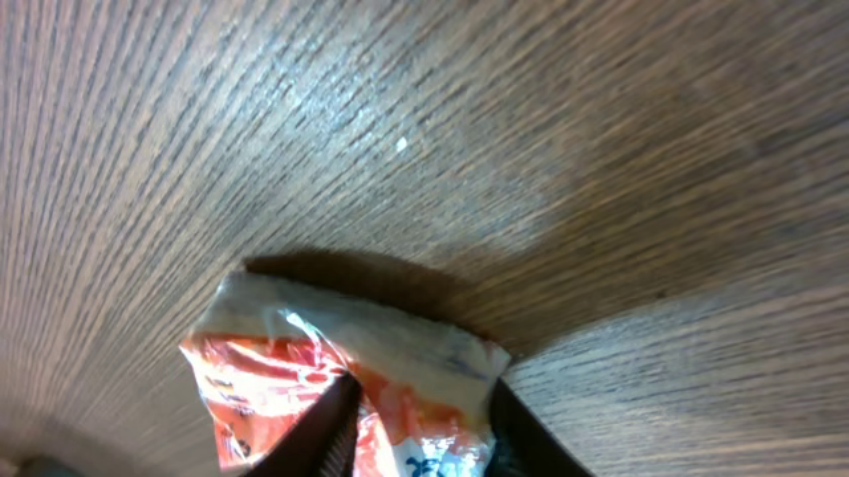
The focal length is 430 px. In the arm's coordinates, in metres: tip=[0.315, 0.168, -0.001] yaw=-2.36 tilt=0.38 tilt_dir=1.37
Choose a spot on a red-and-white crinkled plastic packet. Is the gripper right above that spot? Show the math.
Red-and-white crinkled plastic packet: at (284, 333)
Spot straight below the gripper: (419, 394)
Error right in the picture ≈ -0.031 m
Error up in the picture ≈ 0.010 m
Picture right, in the arm's axes = (cos(yaw), sin(yaw)) = (cos(-2.36), sin(-2.36)) = (-0.710, -0.704)
Picture up, in the arm's axes = (-sin(yaw), cos(yaw)) = (0.704, -0.710)
Move = error right × picture right + error up × picture up = -0.031 × (-0.710, -0.704) + 0.010 × (0.704, -0.710) = (0.029, 0.015) m
Goal = tip + move = (0.315, 0.168) + (0.029, 0.015) = (0.344, 0.183) m
Distance to move = √(0.029² + 0.015²) = 0.033 m
Lined up (within 0.02 m)? 0.033 ≥ 0.02, so no
